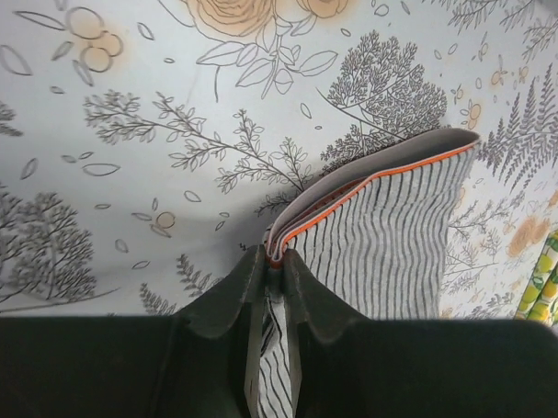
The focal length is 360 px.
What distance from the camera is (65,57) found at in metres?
0.107

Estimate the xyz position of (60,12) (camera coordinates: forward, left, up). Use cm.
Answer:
(10.2, 6.3, 5.6)

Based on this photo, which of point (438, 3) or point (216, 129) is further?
point (438, 3)

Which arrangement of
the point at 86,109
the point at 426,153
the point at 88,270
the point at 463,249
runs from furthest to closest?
the point at 463,249 > the point at 426,153 > the point at 88,270 > the point at 86,109

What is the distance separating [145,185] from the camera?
0.443 feet

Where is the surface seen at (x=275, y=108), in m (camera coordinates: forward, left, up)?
(0.152, 0.002, 0.042)

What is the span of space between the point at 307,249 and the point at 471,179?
14.8cm

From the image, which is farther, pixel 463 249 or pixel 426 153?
pixel 463 249

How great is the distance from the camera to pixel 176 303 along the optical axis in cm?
16.3

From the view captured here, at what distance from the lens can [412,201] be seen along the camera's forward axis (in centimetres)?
20.5

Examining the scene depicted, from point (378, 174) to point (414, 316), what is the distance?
141 mm

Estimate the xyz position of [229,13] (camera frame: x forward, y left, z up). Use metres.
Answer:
(0.127, 0.018, 0.069)

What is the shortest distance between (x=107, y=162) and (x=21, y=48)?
4.0 centimetres

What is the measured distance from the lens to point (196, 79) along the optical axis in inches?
5.12

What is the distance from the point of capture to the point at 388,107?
187mm

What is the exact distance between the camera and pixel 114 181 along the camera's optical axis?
12.8 centimetres

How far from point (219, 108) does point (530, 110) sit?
250mm

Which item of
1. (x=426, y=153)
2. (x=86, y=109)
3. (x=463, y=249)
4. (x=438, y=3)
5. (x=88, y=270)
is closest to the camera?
(x=86, y=109)

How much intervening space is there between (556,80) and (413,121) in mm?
159

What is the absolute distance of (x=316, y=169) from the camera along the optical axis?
177mm

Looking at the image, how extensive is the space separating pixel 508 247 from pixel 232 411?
36.6 cm

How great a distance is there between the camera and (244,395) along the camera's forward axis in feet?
0.245
